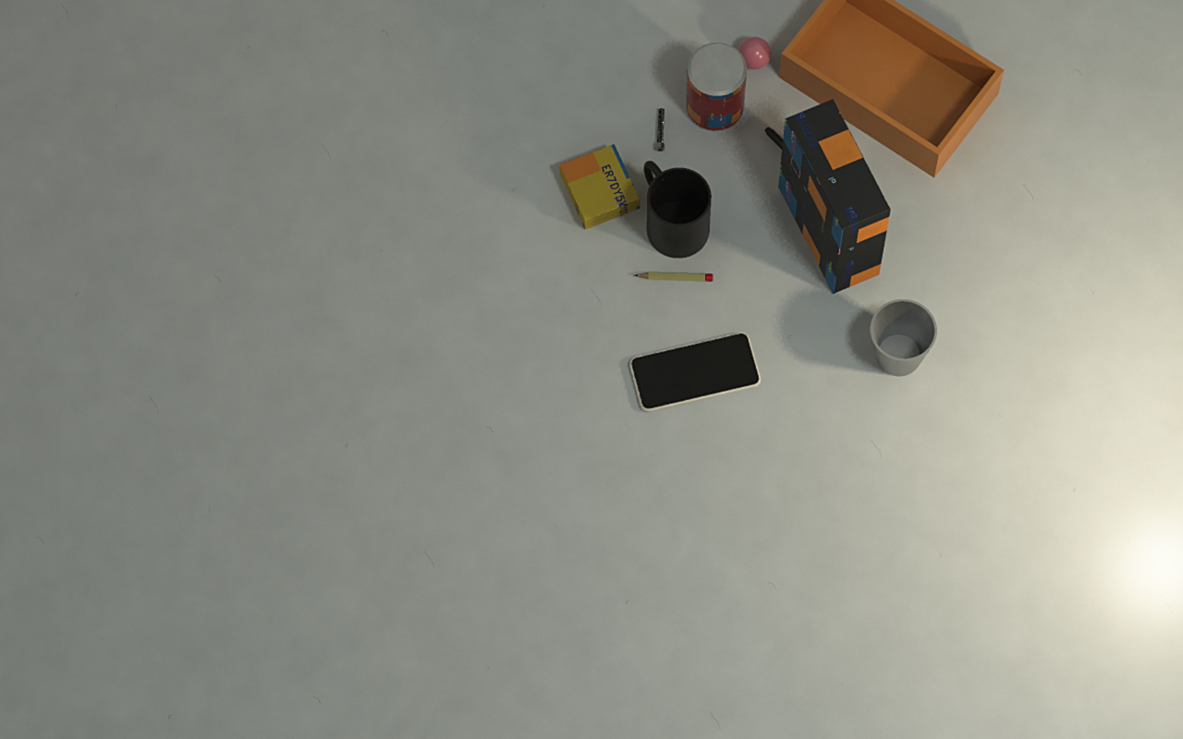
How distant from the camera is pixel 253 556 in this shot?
13.415ft

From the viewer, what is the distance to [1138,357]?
4.171m

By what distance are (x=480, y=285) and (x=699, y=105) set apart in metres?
0.356

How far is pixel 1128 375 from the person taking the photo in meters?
4.162

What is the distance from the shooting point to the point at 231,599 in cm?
406.9

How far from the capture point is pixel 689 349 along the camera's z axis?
4172 mm

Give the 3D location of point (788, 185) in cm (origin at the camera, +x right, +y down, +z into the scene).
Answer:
(24.5, -22.9, 419.7)

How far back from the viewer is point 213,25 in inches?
171.28

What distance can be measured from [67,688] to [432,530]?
47.7 centimetres

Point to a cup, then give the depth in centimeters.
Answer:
[902, 335], 418.0 centimeters

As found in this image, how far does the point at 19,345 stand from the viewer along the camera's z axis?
4.192 metres

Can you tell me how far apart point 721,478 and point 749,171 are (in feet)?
1.356

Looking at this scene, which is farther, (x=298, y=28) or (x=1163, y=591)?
(x=298, y=28)

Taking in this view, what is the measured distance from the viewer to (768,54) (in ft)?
14.082

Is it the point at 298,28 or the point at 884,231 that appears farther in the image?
the point at 298,28

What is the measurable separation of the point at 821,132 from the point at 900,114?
259mm

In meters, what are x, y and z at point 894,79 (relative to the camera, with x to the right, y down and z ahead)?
(0.387, -0.370, 4.309)

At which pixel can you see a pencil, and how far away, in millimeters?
(676, 276), 4206 millimeters
